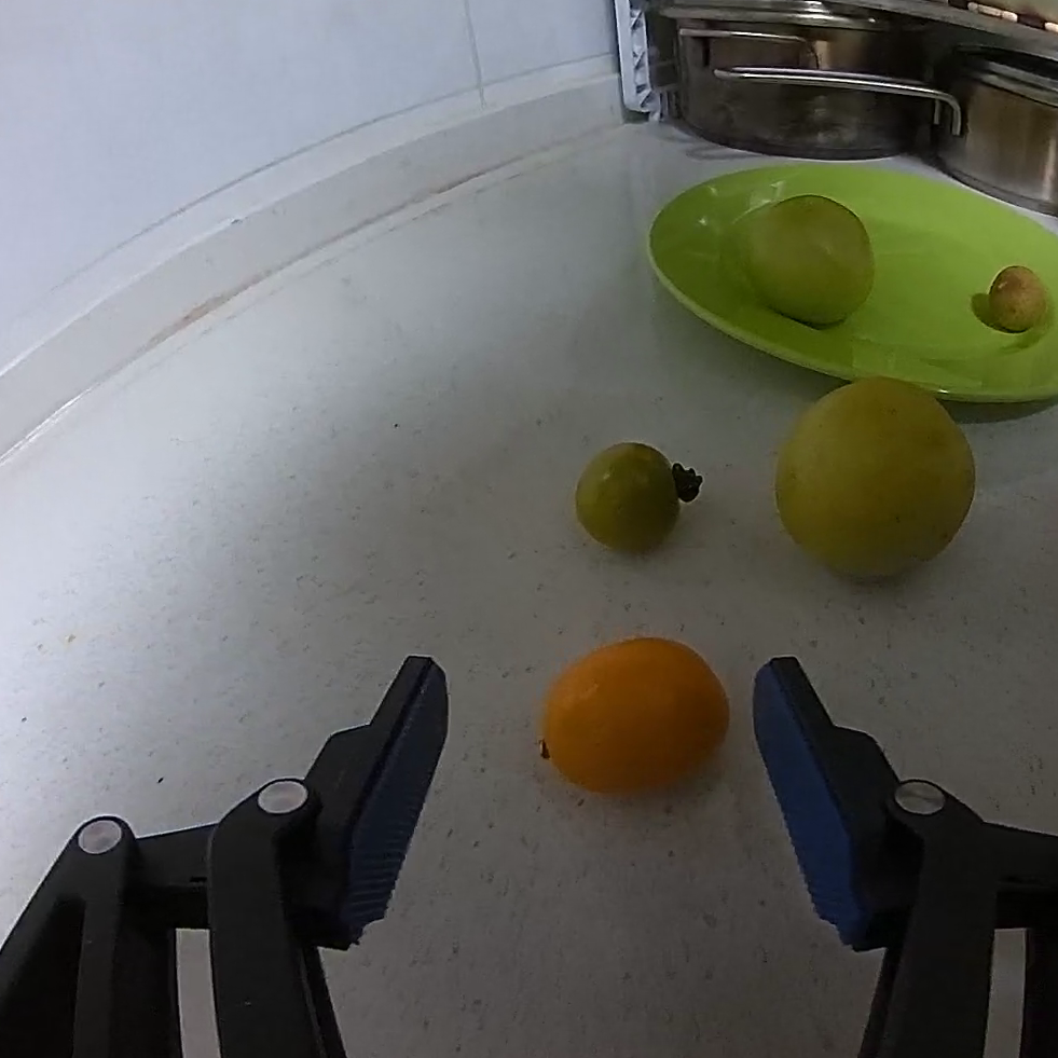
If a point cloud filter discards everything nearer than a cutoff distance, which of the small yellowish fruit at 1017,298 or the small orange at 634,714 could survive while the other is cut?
the small yellowish fruit

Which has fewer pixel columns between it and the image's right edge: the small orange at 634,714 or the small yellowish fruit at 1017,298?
the small yellowish fruit

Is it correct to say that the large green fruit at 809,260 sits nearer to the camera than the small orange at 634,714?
no

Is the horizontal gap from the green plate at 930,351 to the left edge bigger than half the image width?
yes

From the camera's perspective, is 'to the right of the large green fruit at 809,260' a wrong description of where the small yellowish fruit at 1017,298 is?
no

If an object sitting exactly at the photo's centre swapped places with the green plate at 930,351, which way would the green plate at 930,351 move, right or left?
left

